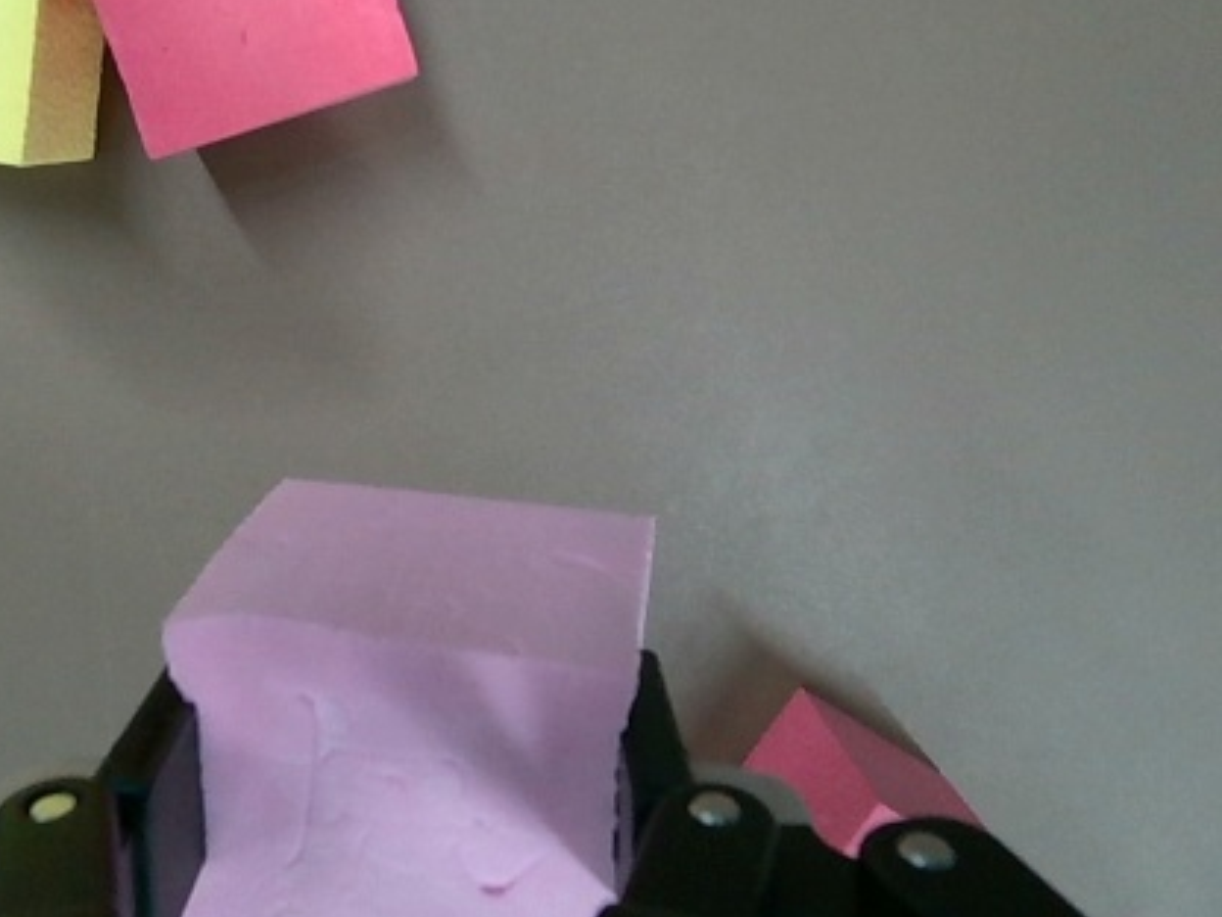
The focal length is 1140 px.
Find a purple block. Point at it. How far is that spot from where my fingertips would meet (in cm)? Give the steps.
Where the fingertips would meet: pixel (413, 748), depth ≈ 16.4 cm
Purple block: pixel (406, 665), depth ≈ 13.4 cm
Ahead = object depth - fingertip depth = 13.4 - 16.4 = -3.0 cm
Right of the fingertips ≈ 0.1 cm
Down from the fingertips ≈ -2.1 cm
Distance = √(ahead² + right² + down²) = √((-3.0)² + 0.1² + (-2.1)²) = 3.7 cm
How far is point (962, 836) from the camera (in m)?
0.107
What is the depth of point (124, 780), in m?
0.124
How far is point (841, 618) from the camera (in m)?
0.346
